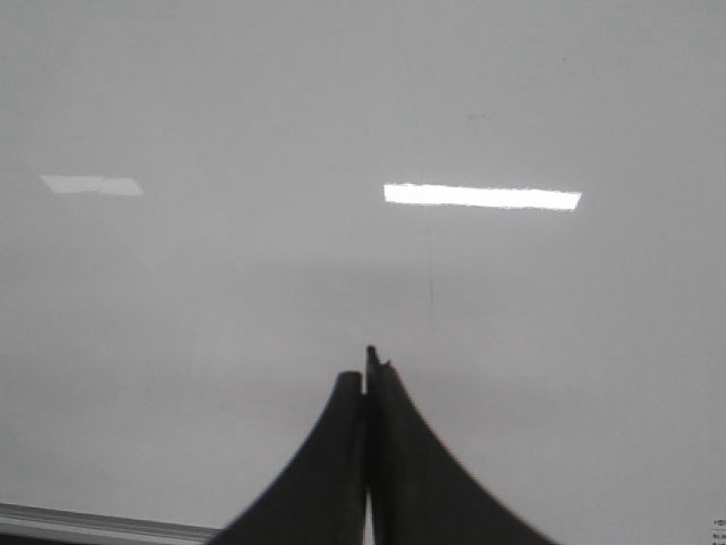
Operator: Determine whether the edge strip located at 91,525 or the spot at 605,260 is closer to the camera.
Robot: the spot at 605,260
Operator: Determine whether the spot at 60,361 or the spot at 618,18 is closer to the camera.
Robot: the spot at 618,18
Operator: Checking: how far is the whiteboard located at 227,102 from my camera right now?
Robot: about 0.320 m
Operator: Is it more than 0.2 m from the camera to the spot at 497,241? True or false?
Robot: true
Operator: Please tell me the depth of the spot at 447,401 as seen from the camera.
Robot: about 0.312 m
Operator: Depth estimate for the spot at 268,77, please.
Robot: about 0.316 m
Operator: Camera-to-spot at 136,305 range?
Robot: about 0.333 m
